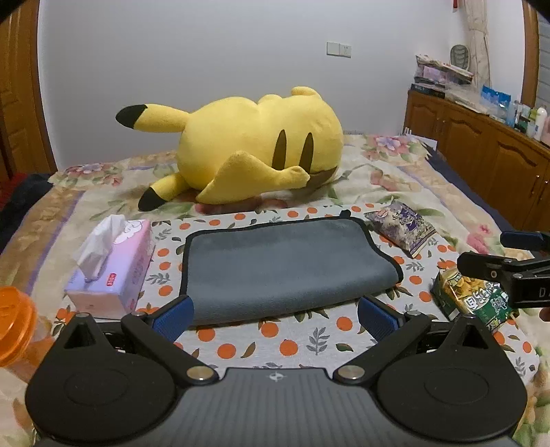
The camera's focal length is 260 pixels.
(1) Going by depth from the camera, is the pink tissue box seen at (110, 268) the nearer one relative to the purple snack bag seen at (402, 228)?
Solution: Yes
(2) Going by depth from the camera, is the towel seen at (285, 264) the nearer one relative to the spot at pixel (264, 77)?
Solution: Yes
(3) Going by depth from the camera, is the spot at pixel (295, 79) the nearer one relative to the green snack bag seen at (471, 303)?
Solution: No
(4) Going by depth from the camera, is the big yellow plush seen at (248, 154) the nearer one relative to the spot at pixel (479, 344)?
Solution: No
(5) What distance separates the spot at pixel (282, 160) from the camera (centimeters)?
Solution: 54.0 centimeters
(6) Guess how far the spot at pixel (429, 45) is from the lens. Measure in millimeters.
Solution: 1266 millimeters
